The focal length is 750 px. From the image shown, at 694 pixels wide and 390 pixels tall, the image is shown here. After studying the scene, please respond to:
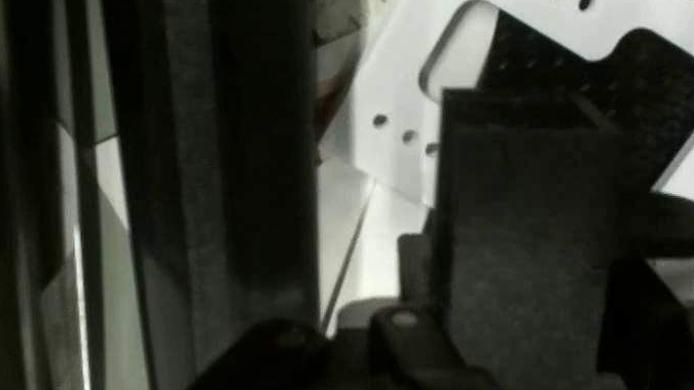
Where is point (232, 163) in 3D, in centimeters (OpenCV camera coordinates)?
(-2.2, -0.6, 14.5)

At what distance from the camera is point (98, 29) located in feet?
0.537

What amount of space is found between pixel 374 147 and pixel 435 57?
0.025 m

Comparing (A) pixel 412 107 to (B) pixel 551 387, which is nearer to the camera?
(B) pixel 551 387

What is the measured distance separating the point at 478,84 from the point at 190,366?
8.9cm

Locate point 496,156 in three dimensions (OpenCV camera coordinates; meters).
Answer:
(0.027, -0.007, 0.135)

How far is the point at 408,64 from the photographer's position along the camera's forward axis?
0.169 meters

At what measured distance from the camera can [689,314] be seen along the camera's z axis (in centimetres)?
12.7

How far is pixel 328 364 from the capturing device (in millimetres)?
121

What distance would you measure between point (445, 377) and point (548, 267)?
4.6 cm

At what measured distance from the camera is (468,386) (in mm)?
99

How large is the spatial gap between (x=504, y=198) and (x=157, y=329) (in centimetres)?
7.7

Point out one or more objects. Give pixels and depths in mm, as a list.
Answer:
- black block (525, 217): 137 mm

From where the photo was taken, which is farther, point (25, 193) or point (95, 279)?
point (95, 279)

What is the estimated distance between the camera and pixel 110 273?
0.195 meters

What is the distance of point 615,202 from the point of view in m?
0.135

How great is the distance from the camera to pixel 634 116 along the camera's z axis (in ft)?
0.570

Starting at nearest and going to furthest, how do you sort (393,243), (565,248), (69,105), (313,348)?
(313,348) → (565,248) → (69,105) → (393,243)
